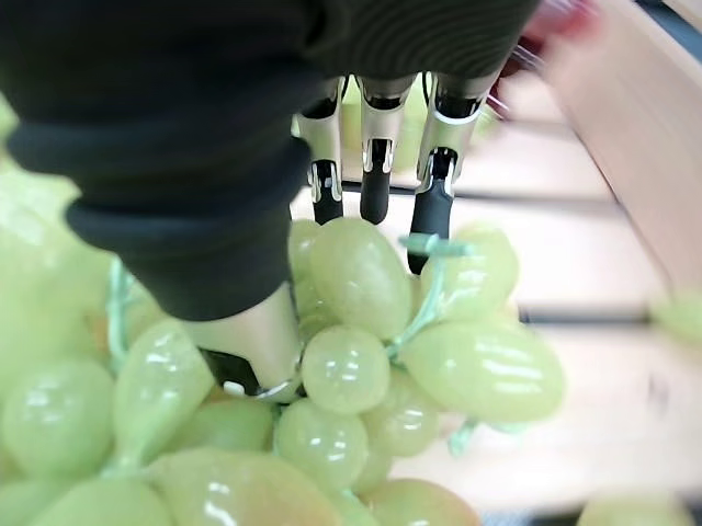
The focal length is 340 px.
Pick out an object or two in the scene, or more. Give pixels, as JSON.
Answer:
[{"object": "green grapes", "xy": [362, 288]}]

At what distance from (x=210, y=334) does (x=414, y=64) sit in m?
0.066

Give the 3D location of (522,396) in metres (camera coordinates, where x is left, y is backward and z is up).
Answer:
(-0.055, -0.103, -0.034)

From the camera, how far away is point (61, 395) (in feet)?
0.290

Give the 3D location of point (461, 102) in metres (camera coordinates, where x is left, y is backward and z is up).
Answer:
(-0.041, -0.112, 0.057)

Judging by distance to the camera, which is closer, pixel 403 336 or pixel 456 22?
pixel 456 22

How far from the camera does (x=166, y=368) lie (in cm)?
8.8

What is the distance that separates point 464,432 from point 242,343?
108mm

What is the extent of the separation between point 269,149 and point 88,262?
94 mm

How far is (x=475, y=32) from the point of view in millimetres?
64

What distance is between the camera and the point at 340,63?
0.061 m

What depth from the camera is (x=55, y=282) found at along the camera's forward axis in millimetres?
109

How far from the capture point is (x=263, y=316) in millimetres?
71

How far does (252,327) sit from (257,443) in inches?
1.51

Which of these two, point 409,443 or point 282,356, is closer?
point 282,356

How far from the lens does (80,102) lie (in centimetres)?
4.0

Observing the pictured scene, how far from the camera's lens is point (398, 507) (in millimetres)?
108

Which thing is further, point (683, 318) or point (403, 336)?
point (683, 318)
